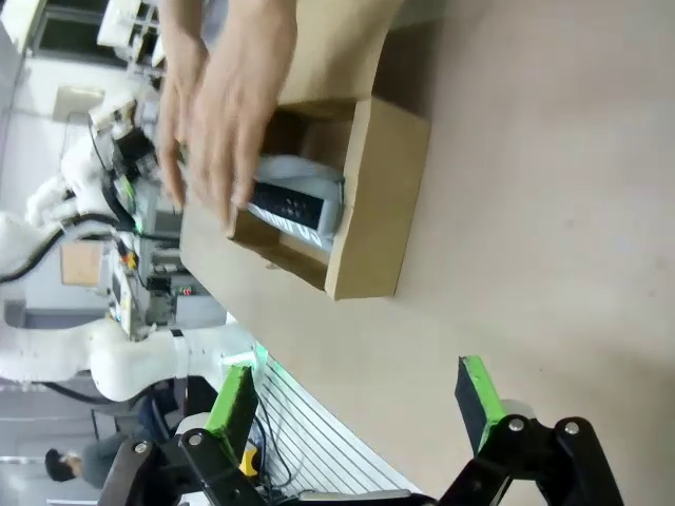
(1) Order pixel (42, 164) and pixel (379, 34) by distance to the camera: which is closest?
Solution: pixel (379, 34)
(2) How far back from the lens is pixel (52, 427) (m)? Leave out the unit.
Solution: 2.736
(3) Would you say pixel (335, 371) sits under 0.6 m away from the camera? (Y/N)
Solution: Y.
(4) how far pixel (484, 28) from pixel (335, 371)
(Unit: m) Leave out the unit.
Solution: 0.419
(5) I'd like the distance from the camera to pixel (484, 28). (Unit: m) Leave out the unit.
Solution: 0.304
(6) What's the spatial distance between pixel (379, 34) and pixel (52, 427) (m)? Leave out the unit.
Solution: 4.185
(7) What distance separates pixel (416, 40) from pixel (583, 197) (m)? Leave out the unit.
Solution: 0.255
